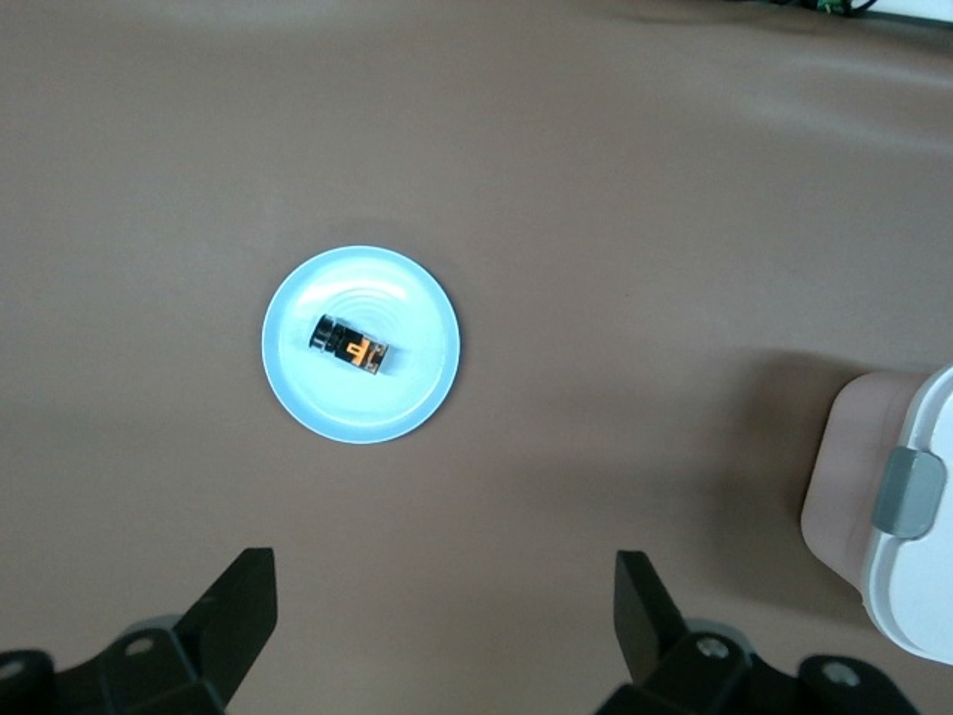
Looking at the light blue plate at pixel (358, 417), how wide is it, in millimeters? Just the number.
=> 188
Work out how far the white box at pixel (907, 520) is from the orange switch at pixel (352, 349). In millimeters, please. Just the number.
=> 459
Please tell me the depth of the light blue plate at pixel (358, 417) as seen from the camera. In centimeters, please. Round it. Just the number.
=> 56
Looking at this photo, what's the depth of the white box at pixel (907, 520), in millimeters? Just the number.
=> 420
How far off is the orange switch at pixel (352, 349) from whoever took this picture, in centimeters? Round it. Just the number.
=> 52
